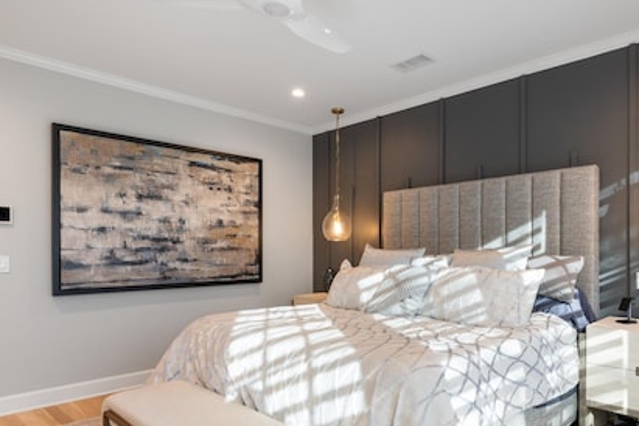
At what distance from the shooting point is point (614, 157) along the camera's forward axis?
2944 mm

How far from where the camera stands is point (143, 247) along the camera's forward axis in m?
4.30

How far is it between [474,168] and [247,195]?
8.15ft

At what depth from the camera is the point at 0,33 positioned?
3.61 meters

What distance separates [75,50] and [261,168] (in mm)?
1979

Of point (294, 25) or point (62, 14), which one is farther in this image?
point (62, 14)

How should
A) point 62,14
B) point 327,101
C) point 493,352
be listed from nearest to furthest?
point 493,352 → point 62,14 → point 327,101

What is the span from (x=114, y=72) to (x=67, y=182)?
1032 mm

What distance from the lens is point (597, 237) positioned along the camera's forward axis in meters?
2.93

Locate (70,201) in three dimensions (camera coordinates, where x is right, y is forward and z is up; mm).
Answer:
(-2024, 4015, 71)

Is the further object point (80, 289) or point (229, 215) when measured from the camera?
point (229, 215)

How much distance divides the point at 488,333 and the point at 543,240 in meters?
1.32

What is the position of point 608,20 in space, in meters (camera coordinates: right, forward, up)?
(1.95, 2.78, 1.29)

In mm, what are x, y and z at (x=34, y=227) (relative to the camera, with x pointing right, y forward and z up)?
(-2237, 3898, -145)

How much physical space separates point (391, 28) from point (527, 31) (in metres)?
0.97

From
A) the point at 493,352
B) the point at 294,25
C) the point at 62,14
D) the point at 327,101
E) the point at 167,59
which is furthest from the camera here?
the point at 327,101

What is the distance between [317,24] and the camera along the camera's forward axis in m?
2.48

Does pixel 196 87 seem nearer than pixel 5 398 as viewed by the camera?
No

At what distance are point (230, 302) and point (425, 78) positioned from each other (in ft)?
9.96

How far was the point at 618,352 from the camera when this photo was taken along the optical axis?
2.34 meters

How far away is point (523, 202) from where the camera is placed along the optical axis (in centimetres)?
333

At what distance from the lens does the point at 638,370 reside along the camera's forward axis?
2.25 m

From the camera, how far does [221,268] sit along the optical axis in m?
4.75
